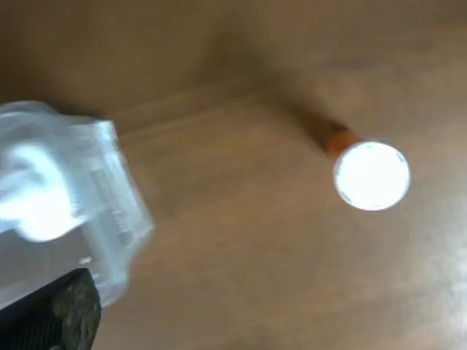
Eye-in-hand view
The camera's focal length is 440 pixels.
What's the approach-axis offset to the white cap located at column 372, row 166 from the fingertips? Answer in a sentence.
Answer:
Projected onto the approach axis, the distance from the fingertips to the white cap located at column 372, row 166 comes to 11.8 cm.
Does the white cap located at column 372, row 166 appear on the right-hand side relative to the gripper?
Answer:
yes
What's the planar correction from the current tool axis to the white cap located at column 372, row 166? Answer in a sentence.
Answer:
The alignment correction needed for the white cap located at column 372, row 166 in the gripper's own frame is 3.6 cm right and 3.3 cm down.
